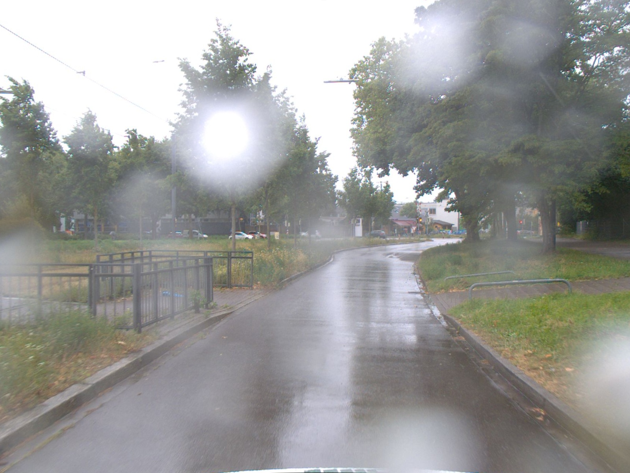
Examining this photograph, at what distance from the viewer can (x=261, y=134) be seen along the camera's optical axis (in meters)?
20.5

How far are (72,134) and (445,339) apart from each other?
27.3 meters

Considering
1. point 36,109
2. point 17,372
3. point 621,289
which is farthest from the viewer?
point 36,109

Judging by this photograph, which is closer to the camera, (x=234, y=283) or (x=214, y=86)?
(x=234, y=283)

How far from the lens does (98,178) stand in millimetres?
31891

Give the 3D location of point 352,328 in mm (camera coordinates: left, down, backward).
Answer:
(-601, 1415, -10223)

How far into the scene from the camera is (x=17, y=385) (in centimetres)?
526

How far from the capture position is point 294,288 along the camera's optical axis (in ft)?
56.9

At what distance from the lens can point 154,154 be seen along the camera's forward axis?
75910 millimetres

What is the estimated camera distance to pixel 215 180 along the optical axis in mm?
20114

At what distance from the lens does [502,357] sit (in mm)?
7508

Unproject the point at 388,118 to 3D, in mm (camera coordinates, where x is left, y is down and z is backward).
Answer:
(-4832, -7348, -41542)

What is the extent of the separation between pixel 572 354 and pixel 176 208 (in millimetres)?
73769

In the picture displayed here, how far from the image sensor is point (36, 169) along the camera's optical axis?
2726cm

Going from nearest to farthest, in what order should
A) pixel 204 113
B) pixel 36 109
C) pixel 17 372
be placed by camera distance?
pixel 17 372, pixel 204 113, pixel 36 109

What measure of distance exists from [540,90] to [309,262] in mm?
12034

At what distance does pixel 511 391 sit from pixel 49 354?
473 centimetres

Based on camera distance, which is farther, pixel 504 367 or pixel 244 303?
pixel 244 303

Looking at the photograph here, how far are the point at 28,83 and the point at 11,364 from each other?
2457cm

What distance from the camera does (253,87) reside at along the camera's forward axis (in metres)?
19.8

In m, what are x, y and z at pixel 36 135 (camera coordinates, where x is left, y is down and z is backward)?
(11.52, -4.00, -26.40)

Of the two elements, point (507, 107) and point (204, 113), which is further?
point (507, 107)

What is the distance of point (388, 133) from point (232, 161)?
22749 mm
